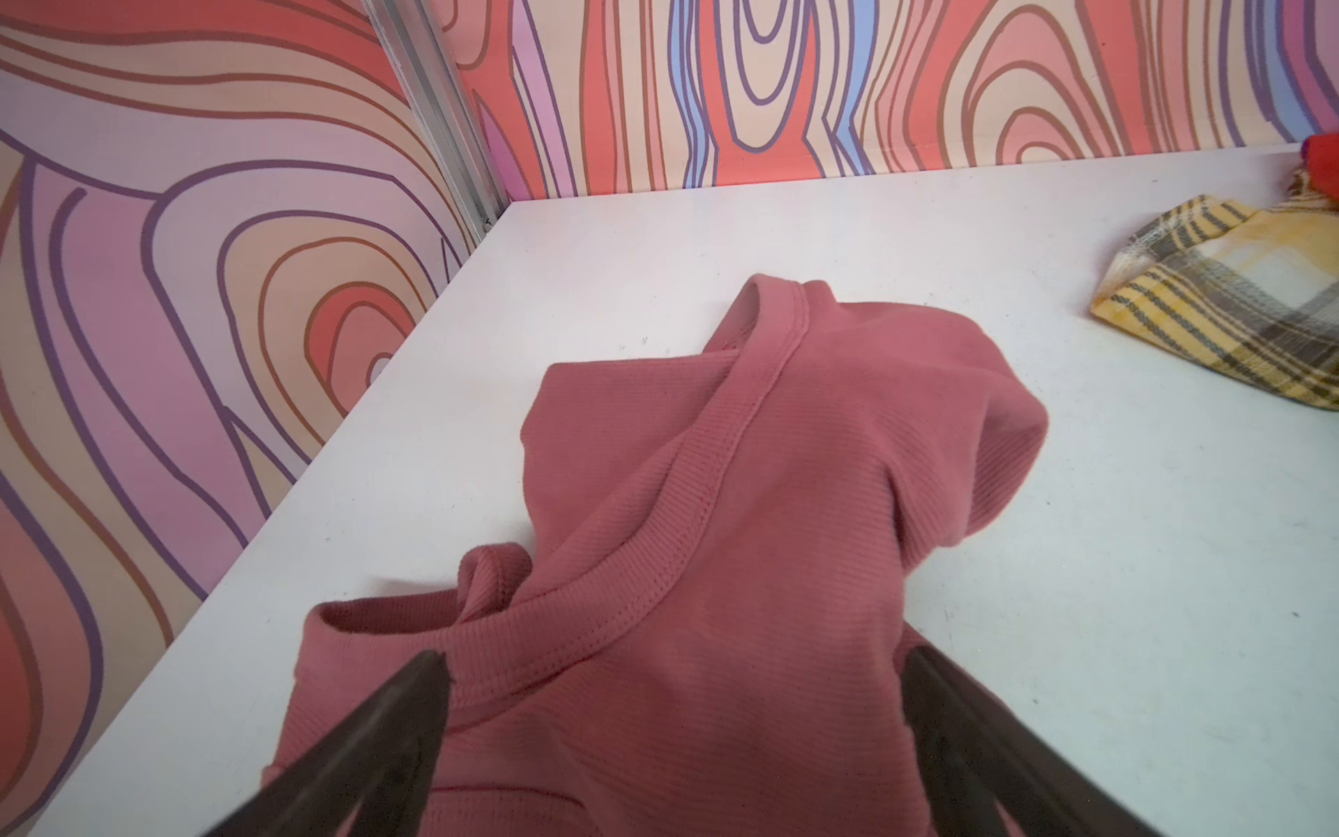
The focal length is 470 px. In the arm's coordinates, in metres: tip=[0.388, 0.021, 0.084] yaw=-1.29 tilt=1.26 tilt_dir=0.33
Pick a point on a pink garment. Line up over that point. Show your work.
Pink garment: pixel (676, 692)
Going straight down, the gripper lands at: (681, 714)
Error right in the picture: about -0.001 m
Error up in the picture: about 0.004 m
Picture right, in the arm's axes = (cos(yaw), sin(yaw)) = (cos(-1.29), sin(-1.29)) = (0.277, -0.961)
Picture up, in the arm's axes = (-sin(yaw), cos(yaw)) = (0.961, 0.277)
Move = error right * picture right + error up * picture up = -0.001 * (0.277, -0.961) + 0.004 * (0.961, 0.277) = (0.004, 0.002) m
Target = tip + move = (0.388, 0.021) + (0.004, 0.002) = (0.392, 0.023) m
Distance to move = sqrt(0.004^2 + 0.002^2) = 0.004 m
Lined up before the move (within 0.02 m)? 0.004 < 0.02, so yes
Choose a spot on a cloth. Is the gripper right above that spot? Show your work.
Cloth: pixel (1220, 283)
Going straight down, the gripper lands at: (681, 714)
Error right in the picture: about 0.250 m
Error up in the picture: about 0.158 m
Picture right, in the arm's axes = (cos(yaw), sin(yaw)) = (cos(-1.29), sin(-1.29)) = (0.277, -0.961)
Picture up, in the arm's axes = (-sin(yaw), cos(yaw)) = (0.961, 0.277)
Move = error right * picture right + error up * picture up = 0.250 * (0.277, -0.961) + 0.158 * (0.961, 0.277) = (0.221, -0.196) m
Target = tip + move = (0.388, 0.021) + (0.221, -0.196) = (0.609, -0.175) m
Distance to move = sqrt(0.221^2 + (-0.196)^2) = 0.295 m
Lined up (within 0.02 m)? 0.295 >= 0.02, so no
